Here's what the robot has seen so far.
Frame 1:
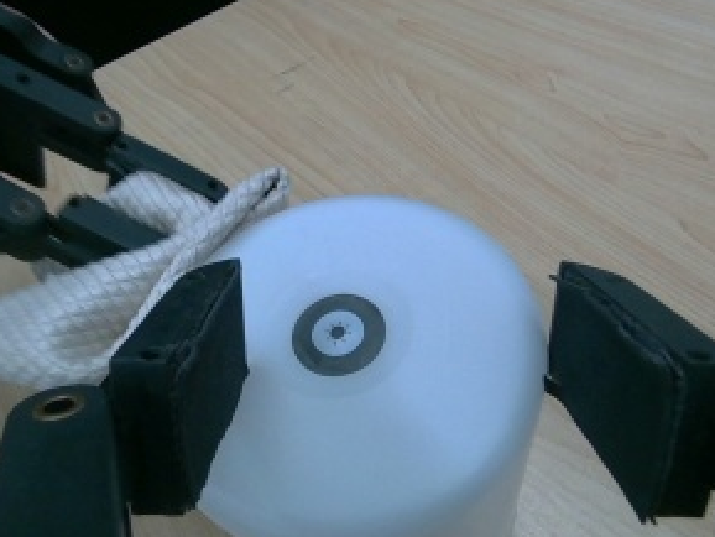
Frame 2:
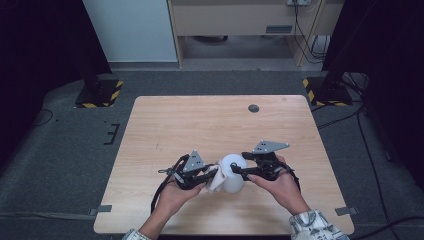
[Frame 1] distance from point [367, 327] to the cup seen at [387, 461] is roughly 0.023 meters
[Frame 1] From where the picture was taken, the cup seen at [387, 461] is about 0.079 meters away.
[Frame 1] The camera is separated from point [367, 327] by 0.093 meters.
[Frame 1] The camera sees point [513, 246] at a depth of 0.269 meters.
